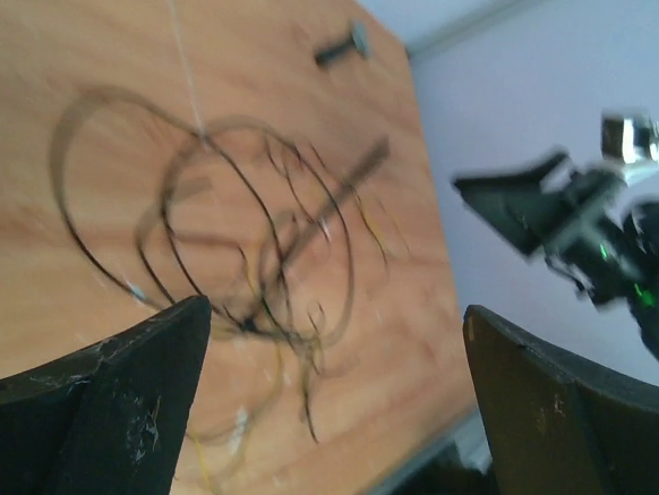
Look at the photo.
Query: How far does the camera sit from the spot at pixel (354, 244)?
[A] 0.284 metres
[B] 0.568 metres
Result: [B]
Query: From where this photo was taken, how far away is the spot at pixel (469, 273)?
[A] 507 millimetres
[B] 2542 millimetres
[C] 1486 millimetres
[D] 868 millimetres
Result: [D]
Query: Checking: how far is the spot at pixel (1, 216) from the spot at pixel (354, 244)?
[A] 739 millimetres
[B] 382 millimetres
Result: [B]
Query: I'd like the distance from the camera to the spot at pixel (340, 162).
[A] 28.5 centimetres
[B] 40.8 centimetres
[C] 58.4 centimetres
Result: [C]
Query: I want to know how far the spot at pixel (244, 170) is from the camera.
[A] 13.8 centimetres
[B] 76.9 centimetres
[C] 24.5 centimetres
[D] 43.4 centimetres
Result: [D]
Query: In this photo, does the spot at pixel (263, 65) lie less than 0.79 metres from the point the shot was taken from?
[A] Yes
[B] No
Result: [A]
